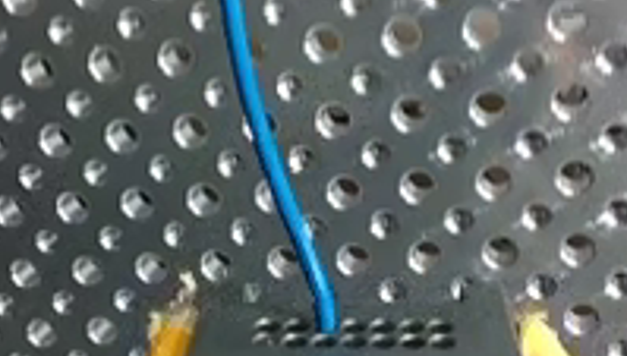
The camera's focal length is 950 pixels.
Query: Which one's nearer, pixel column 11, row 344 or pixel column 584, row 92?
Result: pixel column 584, row 92
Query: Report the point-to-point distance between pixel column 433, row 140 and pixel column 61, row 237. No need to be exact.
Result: 0.11 meters
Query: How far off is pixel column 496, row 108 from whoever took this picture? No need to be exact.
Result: 0.24 meters
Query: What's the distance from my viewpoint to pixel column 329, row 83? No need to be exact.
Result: 0.25 meters
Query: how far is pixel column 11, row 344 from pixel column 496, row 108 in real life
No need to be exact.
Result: 0.17 meters
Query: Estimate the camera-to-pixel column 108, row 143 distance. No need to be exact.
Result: 0.27 meters
